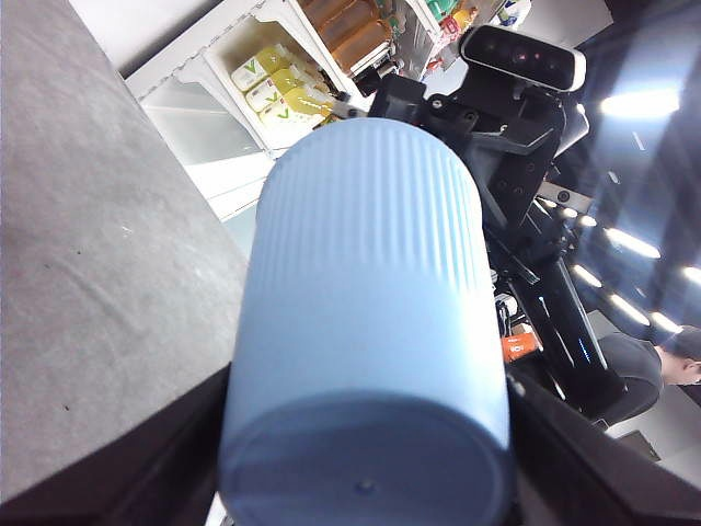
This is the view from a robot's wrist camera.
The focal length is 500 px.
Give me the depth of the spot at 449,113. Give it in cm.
24.4 cm.
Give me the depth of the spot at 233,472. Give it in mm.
89 mm.
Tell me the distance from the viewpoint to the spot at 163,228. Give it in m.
0.737 m.
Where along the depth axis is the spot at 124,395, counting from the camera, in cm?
50.0 cm.
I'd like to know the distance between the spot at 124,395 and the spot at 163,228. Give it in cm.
30.4 cm.
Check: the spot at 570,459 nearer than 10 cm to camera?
Yes.
